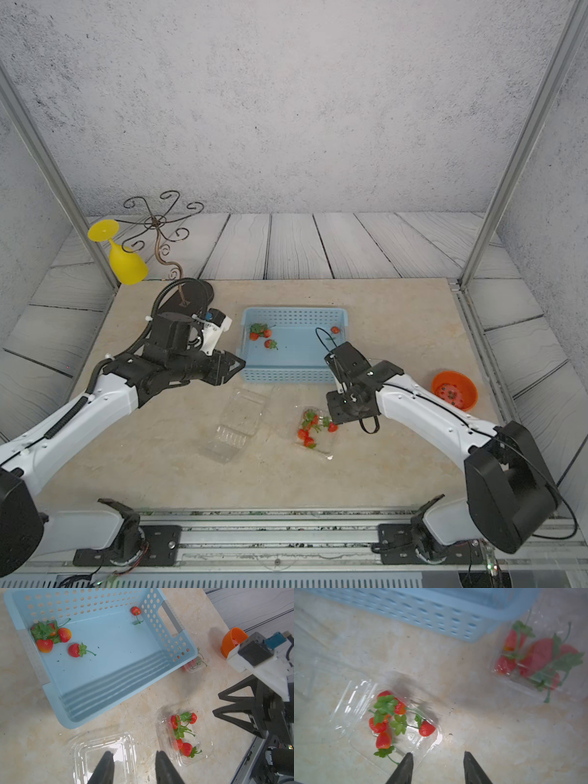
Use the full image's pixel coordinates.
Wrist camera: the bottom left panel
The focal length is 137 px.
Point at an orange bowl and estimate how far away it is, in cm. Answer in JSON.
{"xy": [231, 642], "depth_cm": 42.4}
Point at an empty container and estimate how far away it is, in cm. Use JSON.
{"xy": [120, 764], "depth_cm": 24.6}
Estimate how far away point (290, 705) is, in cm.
18.4
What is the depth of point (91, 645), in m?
0.295
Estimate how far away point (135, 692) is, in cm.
21.1
